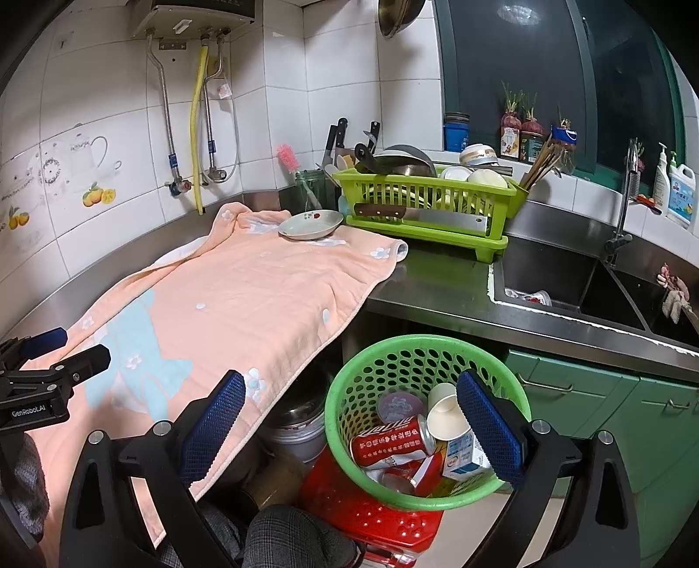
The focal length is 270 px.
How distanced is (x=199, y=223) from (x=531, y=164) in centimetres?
103.5

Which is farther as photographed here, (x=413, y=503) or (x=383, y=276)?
(x=383, y=276)

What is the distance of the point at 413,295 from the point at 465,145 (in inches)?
23.23

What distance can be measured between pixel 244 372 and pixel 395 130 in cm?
81.1

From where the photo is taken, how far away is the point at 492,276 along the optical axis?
19.53 inches

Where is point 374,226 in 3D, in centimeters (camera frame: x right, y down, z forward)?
(5.9, -16.5, 60.6)

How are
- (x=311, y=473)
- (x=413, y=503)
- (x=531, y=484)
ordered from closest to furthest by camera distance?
(x=531, y=484) < (x=413, y=503) < (x=311, y=473)

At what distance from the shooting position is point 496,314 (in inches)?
15.68

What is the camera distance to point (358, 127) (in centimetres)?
77.7

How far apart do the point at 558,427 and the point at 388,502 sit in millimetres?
476

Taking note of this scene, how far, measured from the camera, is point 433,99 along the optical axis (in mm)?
629

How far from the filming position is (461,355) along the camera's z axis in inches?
15.27

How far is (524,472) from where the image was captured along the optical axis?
5.2 centimetres

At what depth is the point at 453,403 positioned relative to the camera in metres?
0.323

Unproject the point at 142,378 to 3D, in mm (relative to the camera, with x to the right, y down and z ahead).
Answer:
(-306, 120, 298)

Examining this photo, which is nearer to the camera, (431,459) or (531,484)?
(531,484)

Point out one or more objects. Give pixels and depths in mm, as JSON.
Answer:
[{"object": "basket", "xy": [393, 350], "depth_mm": 405}]

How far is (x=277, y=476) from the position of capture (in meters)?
0.688
